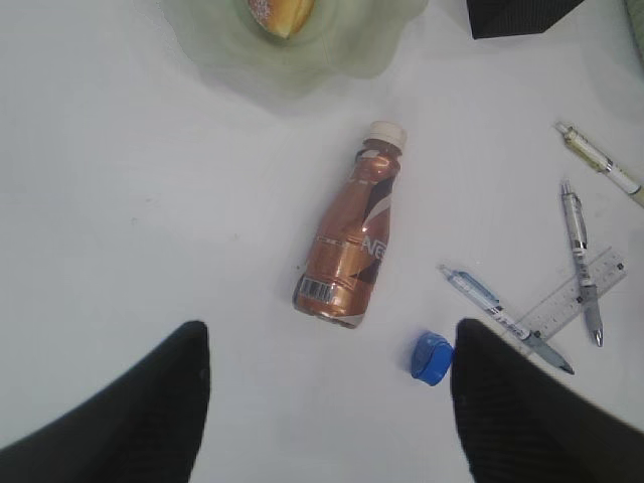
Operator: how much do we translate the arm in the plane perpendicular to the gripper's axis to target the blue pencil sharpener
Robot: right: 8.2 centimetres and down: 16.4 centimetres
Operator: Is the brown coffee bottle within a radius of 49 centimetres around the gripper fingertips?
Robot: yes
Operator: In the direction the fingers point, how far is the blue pencil sharpener ahead of the jaws?
Robot: 22.4 centimetres
